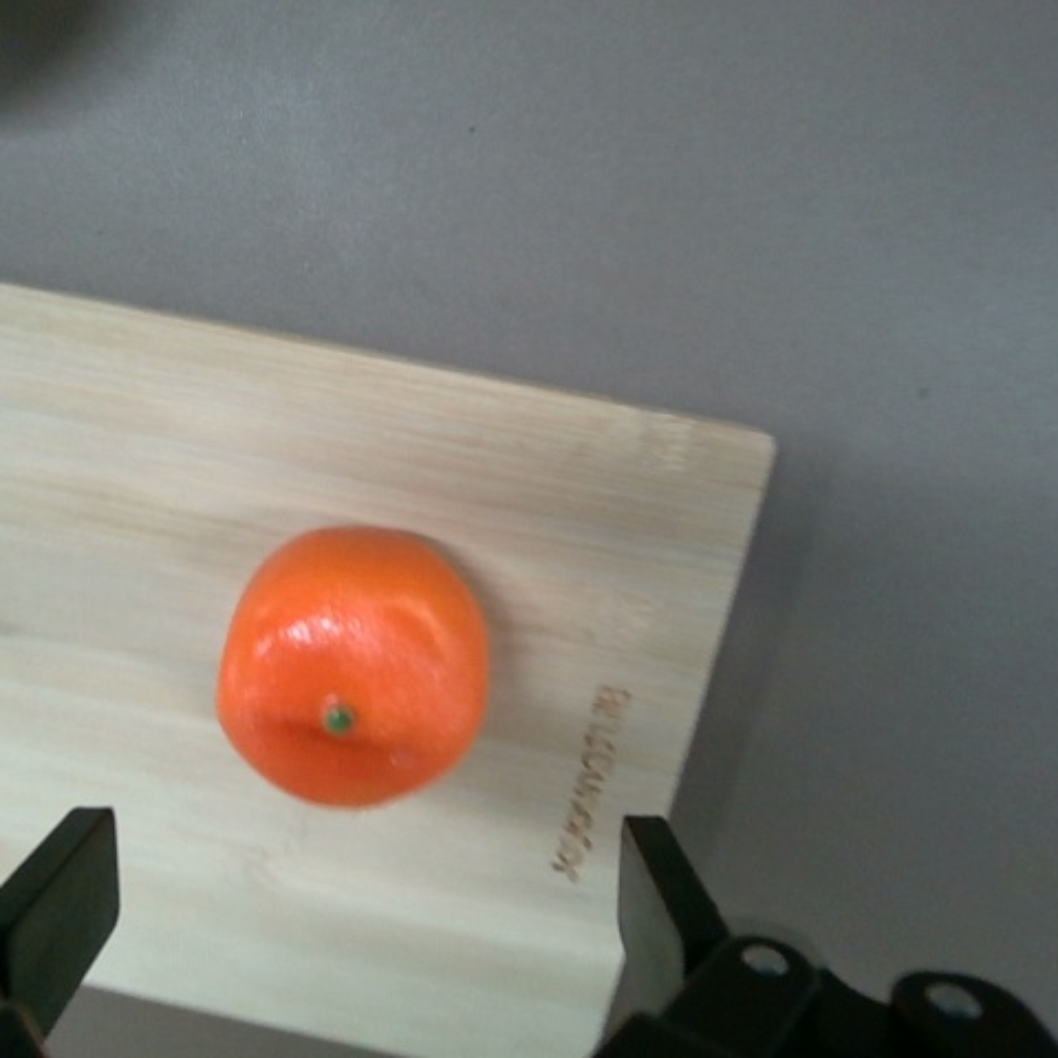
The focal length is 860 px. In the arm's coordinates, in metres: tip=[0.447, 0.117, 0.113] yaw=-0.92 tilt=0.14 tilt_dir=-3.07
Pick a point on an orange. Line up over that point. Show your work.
Orange: at (355, 662)
Spot straight below the gripper: (399, 737)
Offset right in the image ≈ -0.011 m
Offset up in the image ≈ 0.021 m
Image right, in the arm's axes = (cos(yaw), sin(yaw)) = (cos(-0.92), sin(-0.92)) = (0.606, -0.796)
Image up, in the arm's axes = (-sin(yaw), cos(yaw)) = (0.796, 0.606)
Move = offset right × image right + offset up × image up = -0.011 × (0.606, -0.796) + 0.021 × (0.796, 0.606) = (0.010, 0.021) m
Target = tip + move = (0.447, 0.117) + (0.010, 0.021) = (0.457, 0.138) m
Length of the move = √(0.010² + 0.021²) = 0.023 m
Lined up already (within 0.02 m)? 0.023 ≥ 0.02, so no
